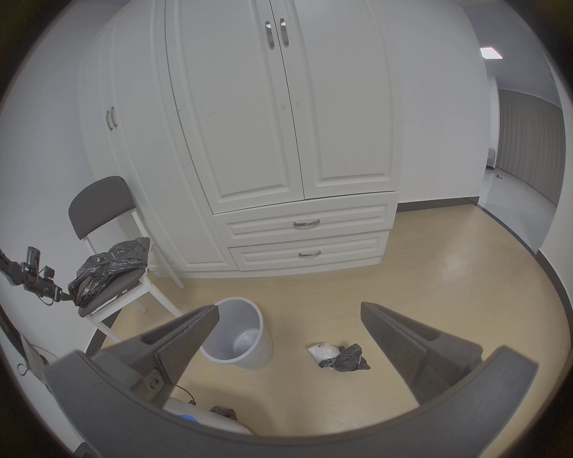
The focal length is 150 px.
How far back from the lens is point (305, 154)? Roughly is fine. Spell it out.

Twenty inches.

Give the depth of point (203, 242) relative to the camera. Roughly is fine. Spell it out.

Twenty-nine inches.

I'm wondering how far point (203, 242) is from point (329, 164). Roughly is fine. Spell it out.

Twenty-seven inches.

